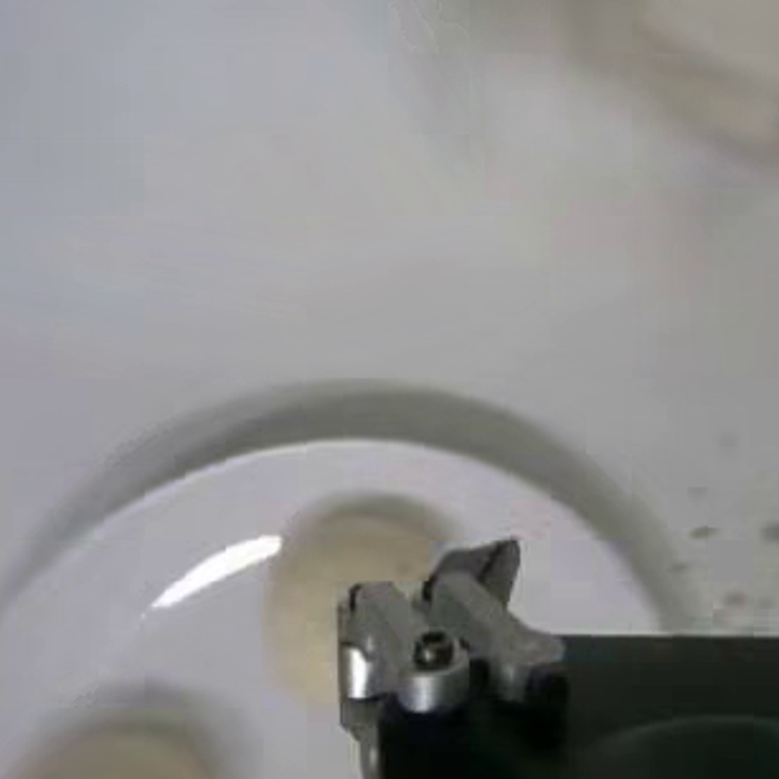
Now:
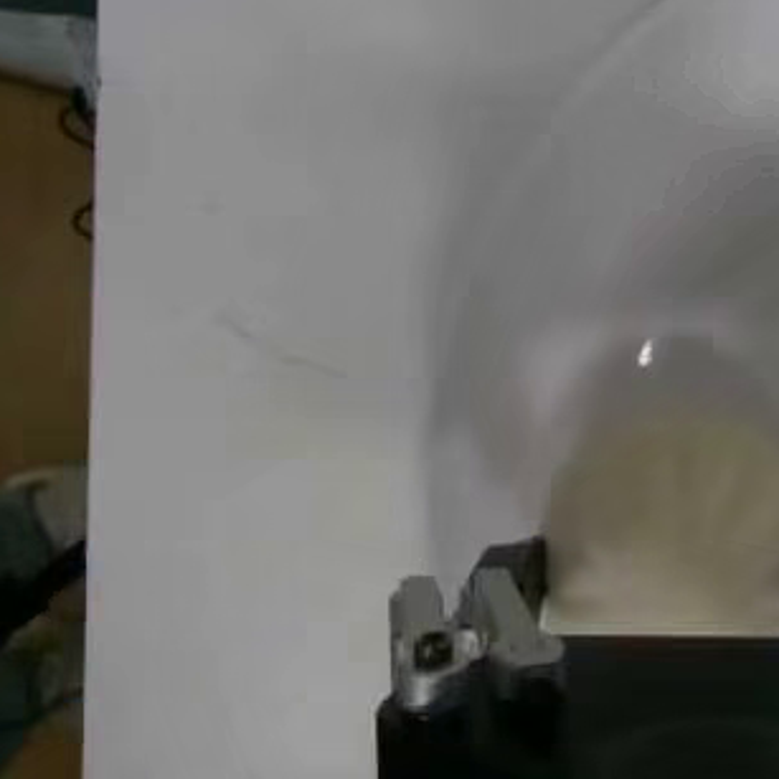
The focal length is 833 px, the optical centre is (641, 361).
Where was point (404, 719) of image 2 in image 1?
on the gripper
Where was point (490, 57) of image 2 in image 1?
[98, 472]
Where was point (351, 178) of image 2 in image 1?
out of view
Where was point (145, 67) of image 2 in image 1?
out of view
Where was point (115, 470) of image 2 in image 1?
out of view
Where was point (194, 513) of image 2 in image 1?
out of view
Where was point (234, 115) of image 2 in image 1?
out of view
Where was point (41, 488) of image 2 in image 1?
out of view
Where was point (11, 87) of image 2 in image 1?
out of view
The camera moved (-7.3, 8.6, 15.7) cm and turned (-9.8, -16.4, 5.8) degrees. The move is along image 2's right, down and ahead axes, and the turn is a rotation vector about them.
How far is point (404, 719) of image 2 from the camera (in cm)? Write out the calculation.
Match in image 1: it moves with the camera, so can't triangulate
Estimated depth ≈ 13.6 cm
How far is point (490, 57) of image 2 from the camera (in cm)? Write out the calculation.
Match in image 1: (98, 472)
Lens distortion: small
Without the rotation = (98, 472) rotated by (9.8, 16.4, -5.8) degrees = (400, 359)
Disparity in y = 359 − 57 = 302 px
Pixels from centre = 359 − 361 = -2 px
Depth = (focal length × move down − pixels from centre × move ahead) ÷ disparity = (833 × 8.6 − (-2) × 15.7) ÷ 302 = (7163.8 − (-31.4)) ÷ 302 = 7195.2 ÷ 302 = 23.8 cm
